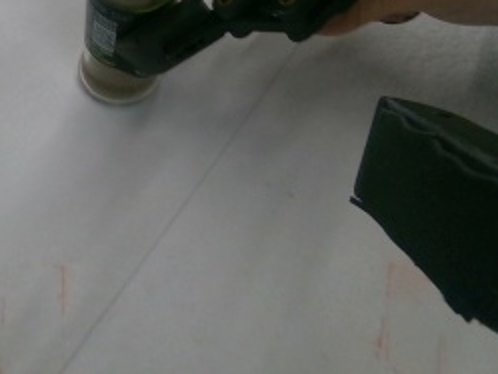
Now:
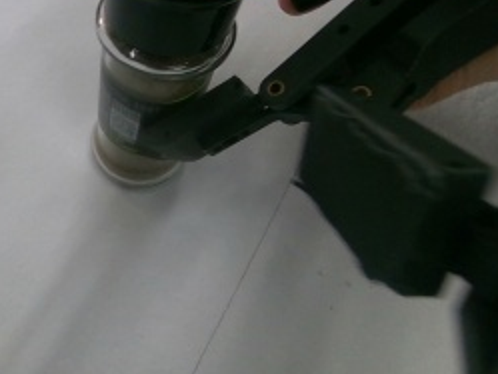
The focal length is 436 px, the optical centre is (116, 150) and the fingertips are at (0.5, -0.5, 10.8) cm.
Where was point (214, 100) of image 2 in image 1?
[176, 11]
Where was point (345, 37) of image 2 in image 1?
out of view
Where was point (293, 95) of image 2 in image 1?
[238, 4]
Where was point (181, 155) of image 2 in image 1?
[152, 64]
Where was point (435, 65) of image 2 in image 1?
out of view
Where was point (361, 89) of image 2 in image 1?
out of view
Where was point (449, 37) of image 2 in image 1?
out of view
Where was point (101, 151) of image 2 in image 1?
[86, 71]
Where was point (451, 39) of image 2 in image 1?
out of view
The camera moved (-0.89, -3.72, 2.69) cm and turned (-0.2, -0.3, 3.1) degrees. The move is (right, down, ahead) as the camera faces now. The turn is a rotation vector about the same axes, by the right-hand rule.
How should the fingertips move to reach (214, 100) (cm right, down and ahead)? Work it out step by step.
Match in image 1: (176, 11)
Lens distortion: small
Corrected for the turn = (176, 11) rotated by (0.2, 0.3, -3.1) degrees = (171, 6)
Shift in y = 6 − 100 = -94 px
Pixels from centre = 6 − 150 = -144 px
Depth = (focal length × move down − pixels from centre × move ahead) / shift = (436 × (-3.72) − (-144) × 2.69) / (-94) = (-1621.92 − (-387.36)) / (-94) = -1234.56 / (-94) = 13.1 cm
Right of the camera = (x − centre x) × depth / focal length = (214 − 116) × 13.1 / 436 = 2.9 cm
Down from the camera = (y − centre y) × depth / focal length = (100 − 150) × 13.1 / 436 = -1.5 cm
Offset = (right, down, depth) − fingertips = (2.9, -1.5, 13.1) − (0.5, -0.5, 10.8) = (2.4, -1.0, 2.3) cm
Between the fingers? no
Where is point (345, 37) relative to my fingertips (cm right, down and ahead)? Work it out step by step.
Match in image 1: out of view, so can't triangulate
Estimated depth ≈ 11.7 cm
Right of the camera = (x − centre x) × depth / focal length = (345 − 116) × 11.7 / 436 = 6.1 cm
Down from the camera = (y − centre y) × depth / focal length = (37 − 150) × 11.7 / 436 = -3.0 cm
Offset = (right, down, depth) − fingertips = (6.1, -3.0, 11.7) − (0.5, -0.5, 10.8) = (5.6, -2.5, 0.9) cm
Between the fingers? no
